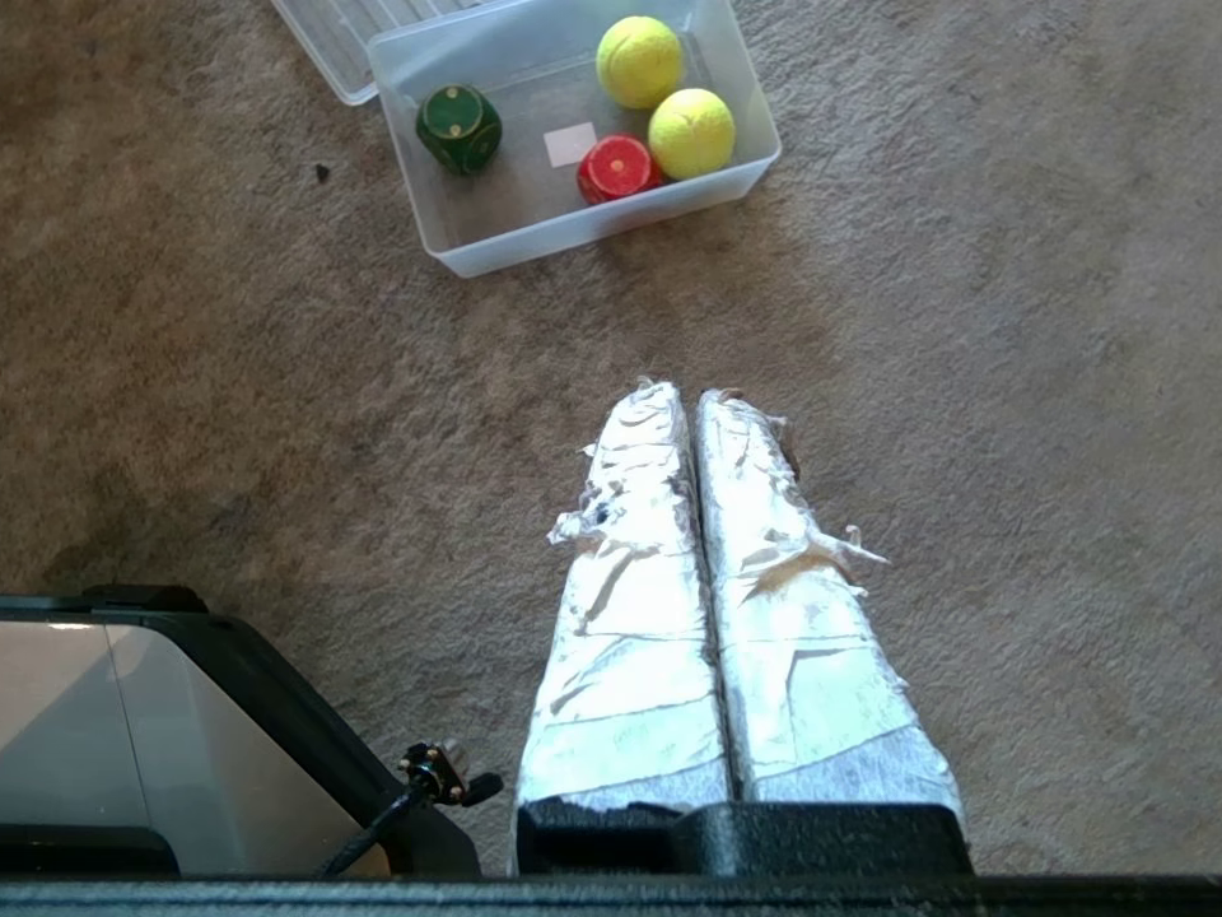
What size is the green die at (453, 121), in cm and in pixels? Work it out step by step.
Real size ≈ 6.1 cm
Edge pixels: (429, 97), (490, 158)
Apparent size = √((490 − 429)² + (158 − 97)²) = 86 px
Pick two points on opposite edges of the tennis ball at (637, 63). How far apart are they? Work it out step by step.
Real size ≈ 6.5 cm
Edge pixels: (597, 63), (682, 63)
Apparent size = 682 − 597 = 85 px
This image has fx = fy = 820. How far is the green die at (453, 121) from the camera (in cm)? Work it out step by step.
Depth = focal length × real size ÷ apparent size = 820 × 6.1 ÷ 86 = 58.2 cm
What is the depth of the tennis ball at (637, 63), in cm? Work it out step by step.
Depth = focal length × real size ÷ apparent size = 820 × 6.5 ÷ 85 = 62.7 cm
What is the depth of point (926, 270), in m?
0.65
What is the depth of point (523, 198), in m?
0.66
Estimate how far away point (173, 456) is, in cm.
63.3
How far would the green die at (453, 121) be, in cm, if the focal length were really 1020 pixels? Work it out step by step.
Depth = focal length × real size ÷ apparent size = 1020 × 6.1 ÷ 86 = 72.3 cm
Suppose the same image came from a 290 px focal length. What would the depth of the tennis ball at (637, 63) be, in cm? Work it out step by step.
Depth = focal length × real size ÷ apparent size = 290 × 6.5 ÷ 85 = 22.2 cm
